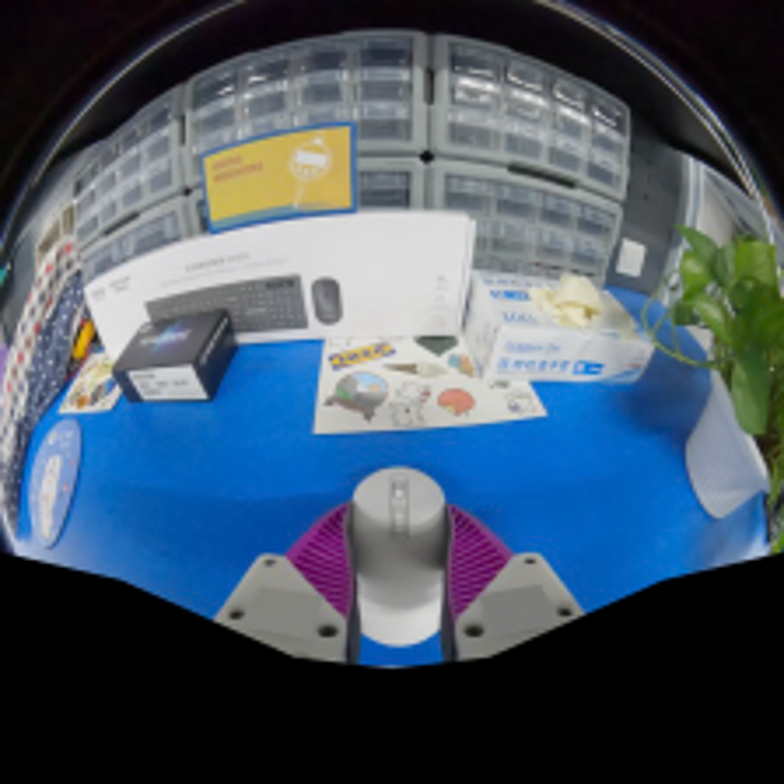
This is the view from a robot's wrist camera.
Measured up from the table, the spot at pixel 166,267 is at 11.8 cm.
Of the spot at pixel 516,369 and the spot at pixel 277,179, the spot at pixel 516,369 is lower.
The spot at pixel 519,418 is 0.0 cm above the table.
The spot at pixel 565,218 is 14.6 cm above the table.
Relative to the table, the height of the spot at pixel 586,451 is 0.0 cm.
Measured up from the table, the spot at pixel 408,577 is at 5.2 cm.
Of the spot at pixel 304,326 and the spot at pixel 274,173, the spot at pixel 304,326 is lower.
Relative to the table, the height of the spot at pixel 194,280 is 9.4 cm.
